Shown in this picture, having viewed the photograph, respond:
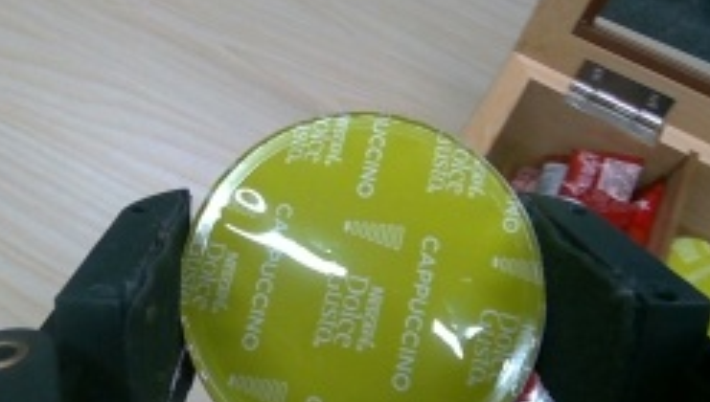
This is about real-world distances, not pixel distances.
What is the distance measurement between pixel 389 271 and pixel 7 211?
237mm

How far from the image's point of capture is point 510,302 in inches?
3.38

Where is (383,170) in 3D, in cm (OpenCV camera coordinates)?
(0.4, -0.4, 8.7)

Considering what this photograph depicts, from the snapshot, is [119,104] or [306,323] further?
[119,104]

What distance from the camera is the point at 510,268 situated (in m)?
0.09

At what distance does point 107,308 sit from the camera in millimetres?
64

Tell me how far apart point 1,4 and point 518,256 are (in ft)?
1.14

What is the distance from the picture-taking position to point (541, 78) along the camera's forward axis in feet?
0.86

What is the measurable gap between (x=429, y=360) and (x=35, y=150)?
0.26 m

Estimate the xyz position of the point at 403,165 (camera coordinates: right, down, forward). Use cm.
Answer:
(0.7, -0.5, 8.7)

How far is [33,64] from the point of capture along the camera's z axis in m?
0.31

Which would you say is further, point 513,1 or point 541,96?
point 513,1

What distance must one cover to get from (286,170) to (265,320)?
21 mm

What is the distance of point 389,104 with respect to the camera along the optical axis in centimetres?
33.9

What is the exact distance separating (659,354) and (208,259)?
5.6 cm

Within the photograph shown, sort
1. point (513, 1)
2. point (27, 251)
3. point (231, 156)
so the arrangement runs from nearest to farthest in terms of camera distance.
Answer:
point (27, 251), point (231, 156), point (513, 1)

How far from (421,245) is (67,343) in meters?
0.05

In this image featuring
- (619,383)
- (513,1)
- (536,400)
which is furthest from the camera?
(513,1)

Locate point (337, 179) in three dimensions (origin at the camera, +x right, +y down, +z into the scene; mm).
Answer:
(-3, -3, 87)

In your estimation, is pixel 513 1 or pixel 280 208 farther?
pixel 513 1

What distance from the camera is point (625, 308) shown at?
0.07 meters

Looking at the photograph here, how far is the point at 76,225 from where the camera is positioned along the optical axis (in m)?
0.26

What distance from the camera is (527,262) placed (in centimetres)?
8.7
